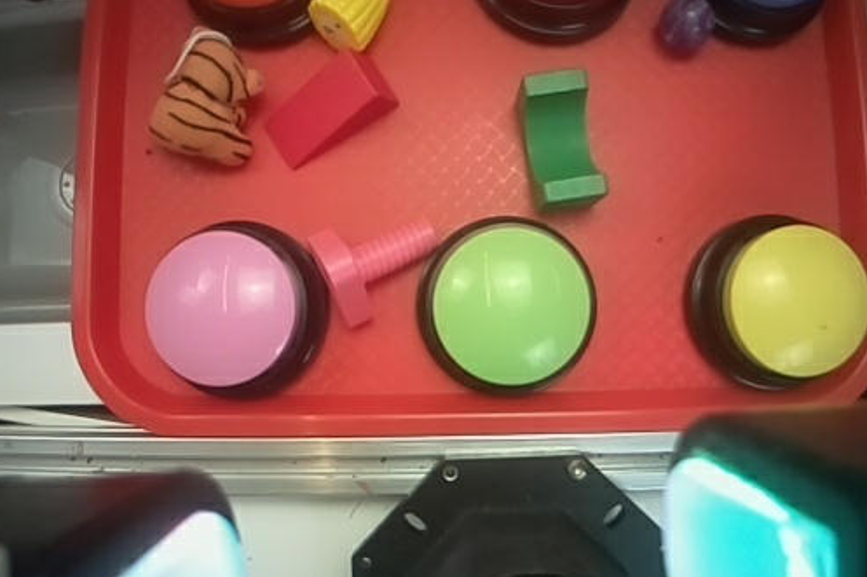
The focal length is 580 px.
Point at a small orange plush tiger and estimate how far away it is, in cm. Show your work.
Pixel: (199, 117)
Edges: (195, 156), (226, 37)
Size in the image = √((226 - 195)² + (156 - 37)²) = 123 px
Actual size ≈ 5.9 cm
Distance = focal length × actual size / size in the image = 580 × 5.9 / 123 = 27.8 cm
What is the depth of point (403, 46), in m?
0.30
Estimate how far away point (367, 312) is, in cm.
28.5
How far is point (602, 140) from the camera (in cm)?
29.5
